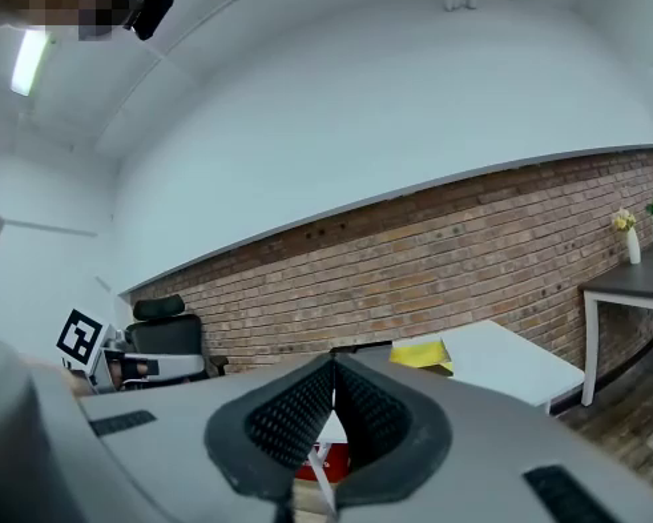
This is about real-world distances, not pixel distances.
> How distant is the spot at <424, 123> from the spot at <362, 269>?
Approx. 0.760m
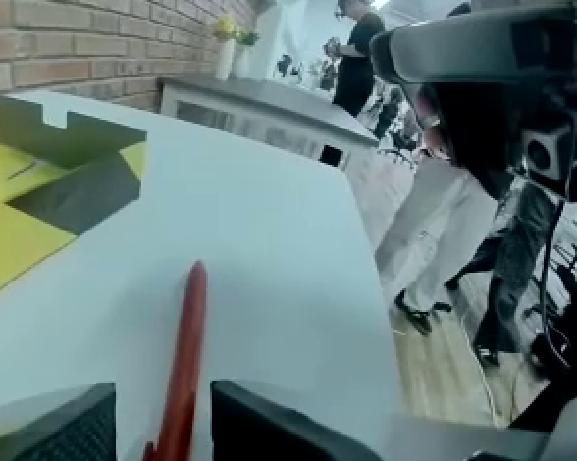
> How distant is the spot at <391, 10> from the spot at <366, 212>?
Approx. 3.794m
